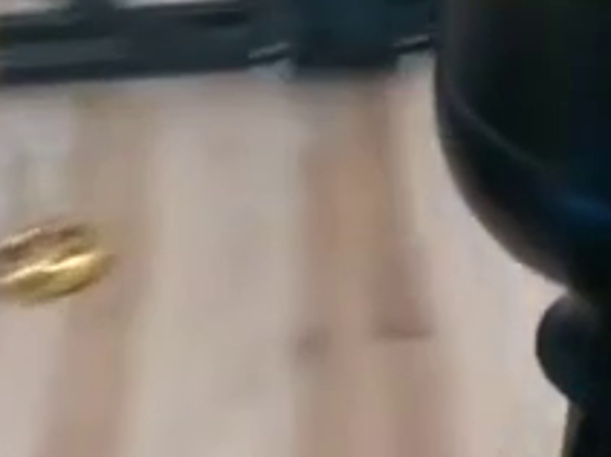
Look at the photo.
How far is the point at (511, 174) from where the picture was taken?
Estimated at 7.1 centimeters.
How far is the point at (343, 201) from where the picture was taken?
Estimated at 61.2 centimeters.
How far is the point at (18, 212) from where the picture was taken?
Estimated at 63.9 centimeters.
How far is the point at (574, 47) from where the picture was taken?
Estimated at 6.3 centimeters.
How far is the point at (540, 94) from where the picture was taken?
Estimated at 6.7 centimeters.
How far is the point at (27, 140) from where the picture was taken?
Estimated at 69.8 centimeters.
